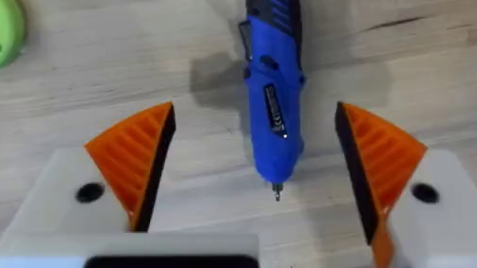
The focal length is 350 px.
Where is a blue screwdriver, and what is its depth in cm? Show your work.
Position in the image: (271, 27)
Opposite edges: (244, 78), (303, 75)
Span in pixels = sqrt((303 - 244)^2 + (78 - 75)^2) = 59 px
Real span ≈ 5.1 cm
Depth = focal length * real span / span in pixels = 350 * 5.1 / 59 = 30.3 cm
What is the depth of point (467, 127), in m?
0.355
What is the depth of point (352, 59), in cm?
33.5
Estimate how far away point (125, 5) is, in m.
0.318
